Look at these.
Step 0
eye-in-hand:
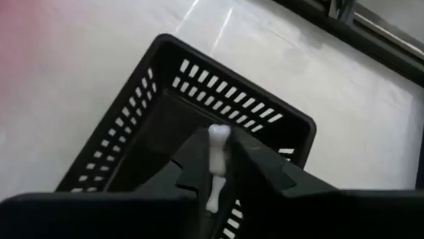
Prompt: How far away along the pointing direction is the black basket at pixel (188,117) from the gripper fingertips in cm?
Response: 7.6

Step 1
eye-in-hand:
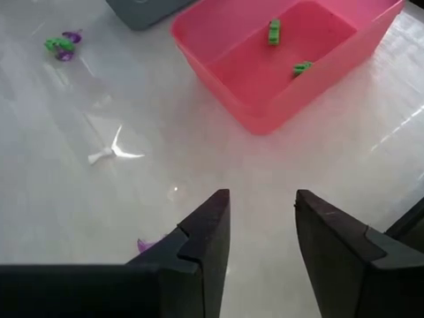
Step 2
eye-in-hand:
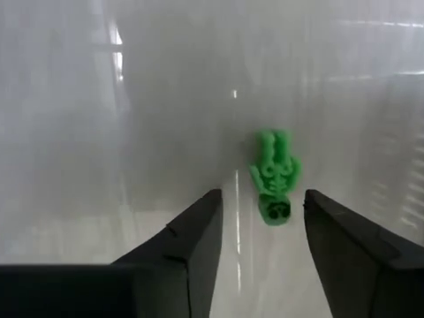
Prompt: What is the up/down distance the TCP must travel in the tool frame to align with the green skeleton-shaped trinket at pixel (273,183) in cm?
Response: up by 1.2

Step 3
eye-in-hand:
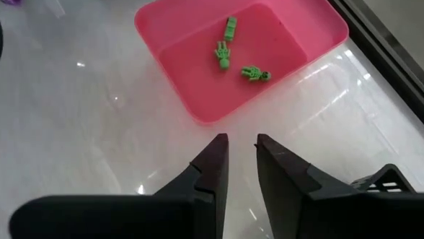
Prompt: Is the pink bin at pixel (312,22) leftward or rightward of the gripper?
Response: right

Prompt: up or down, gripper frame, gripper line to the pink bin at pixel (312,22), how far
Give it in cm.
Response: up by 5.3

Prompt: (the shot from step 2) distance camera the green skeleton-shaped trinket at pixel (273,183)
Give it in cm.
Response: 10.1

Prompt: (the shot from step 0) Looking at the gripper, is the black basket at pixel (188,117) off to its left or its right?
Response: left

